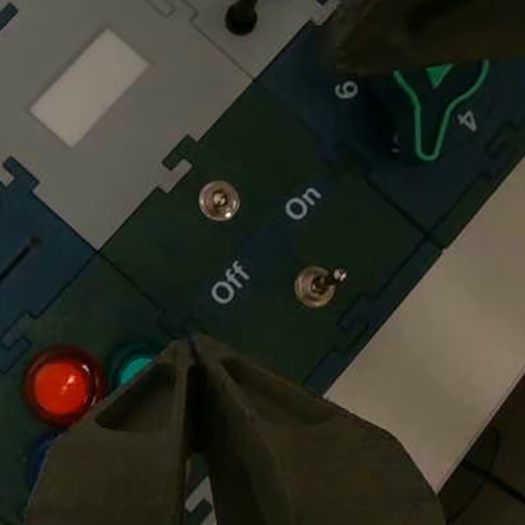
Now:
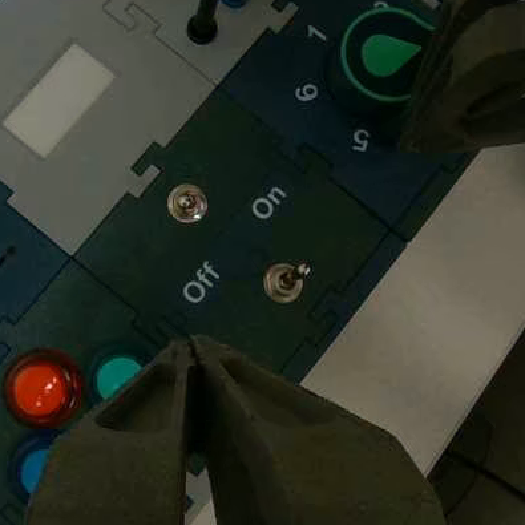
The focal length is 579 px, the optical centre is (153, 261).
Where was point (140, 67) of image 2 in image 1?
[175, 56]
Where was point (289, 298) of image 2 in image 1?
[319, 303]
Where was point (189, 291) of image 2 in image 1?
[217, 292]
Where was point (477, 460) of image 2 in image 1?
[484, 466]
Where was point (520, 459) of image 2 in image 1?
out of view
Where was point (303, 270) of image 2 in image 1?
[339, 275]
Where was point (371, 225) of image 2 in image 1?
[407, 230]
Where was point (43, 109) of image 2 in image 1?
[73, 96]
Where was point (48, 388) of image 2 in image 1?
[69, 386]
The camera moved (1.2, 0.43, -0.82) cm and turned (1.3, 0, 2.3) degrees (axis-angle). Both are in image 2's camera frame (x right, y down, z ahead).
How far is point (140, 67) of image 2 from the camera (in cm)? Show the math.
In image 1: (175, 56)
Lens distortion: small
Without the rotation = (175, 56) rotated by (-1.3, 0, -2.3) degrees = (167, 70)
Shift in x = 167 − 140 = 27 px
Pixels from centre = 167 − 153 = 14 px
Depth = (focal length × move right − pixels from centre × move ahead) / shift = (579 × 1.2 − 14 × (-0.82)) / 27 = (694.8 − (-11.48)) / 27 = 706.28 / 27 = 26.2 cm
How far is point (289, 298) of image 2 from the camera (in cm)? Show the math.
In image 1: (319, 303)
Lens distortion: small
Without the rotation = (319, 303) rotated by (-1.3, 0, -2.3) degrees = (321, 310)
Shift in x = 321 − 289 = 32 px
Pixels from centre = 321 − 153 = 168 px
Depth = (focal length × move right − pixels from centre × move ahead) / shift = (579 × 1.2 − 168 × (-0.82)) / 32 = (694.8 − (-137.76)) / 32 = 832.56 / 32 = 26.0 cm
